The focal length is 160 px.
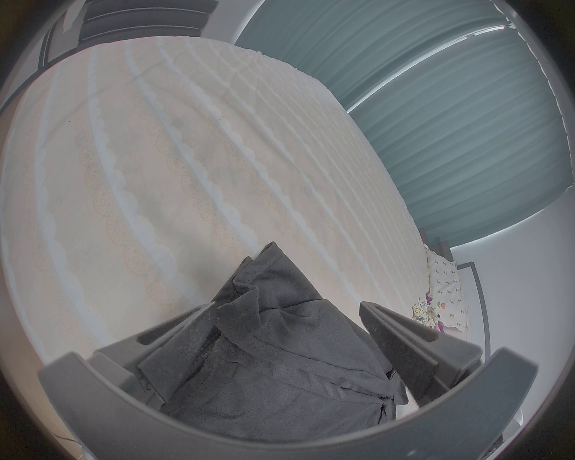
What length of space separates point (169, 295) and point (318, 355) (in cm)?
15.4

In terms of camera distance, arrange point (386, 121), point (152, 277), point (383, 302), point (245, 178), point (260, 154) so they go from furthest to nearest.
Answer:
1. point (386, 121)
2. point (383, 302)
3. point (260, 154)
4. point (245, 178)
5. point (152, 277)

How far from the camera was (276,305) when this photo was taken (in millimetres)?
138

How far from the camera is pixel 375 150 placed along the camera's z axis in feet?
3.92

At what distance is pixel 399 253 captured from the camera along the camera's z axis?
1.614ft

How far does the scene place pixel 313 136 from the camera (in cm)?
34.1

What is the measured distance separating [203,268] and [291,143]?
25.7 cm

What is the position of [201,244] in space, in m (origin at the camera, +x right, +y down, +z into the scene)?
(-0.075, 0.013, 0.125)

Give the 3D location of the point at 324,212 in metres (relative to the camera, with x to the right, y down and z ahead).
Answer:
(0.062, -0.029, 0.257)

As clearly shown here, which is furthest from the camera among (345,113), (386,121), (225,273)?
(386,121)

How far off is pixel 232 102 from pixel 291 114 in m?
0.16

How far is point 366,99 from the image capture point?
965 millimetres

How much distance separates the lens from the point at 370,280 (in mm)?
287

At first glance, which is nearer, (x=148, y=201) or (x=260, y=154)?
(x=148, y=201)

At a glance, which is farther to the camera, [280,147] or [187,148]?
[280,147]

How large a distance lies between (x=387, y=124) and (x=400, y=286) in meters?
1.32

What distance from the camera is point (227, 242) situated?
141 mm

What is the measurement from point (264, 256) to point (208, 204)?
2.92 inches

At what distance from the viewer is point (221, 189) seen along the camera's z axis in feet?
0.51

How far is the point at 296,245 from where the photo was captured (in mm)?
194

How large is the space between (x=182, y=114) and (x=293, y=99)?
1.176 ft

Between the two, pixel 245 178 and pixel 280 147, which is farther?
pixel 280 147

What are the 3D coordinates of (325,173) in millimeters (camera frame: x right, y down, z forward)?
(79, -117, 308)
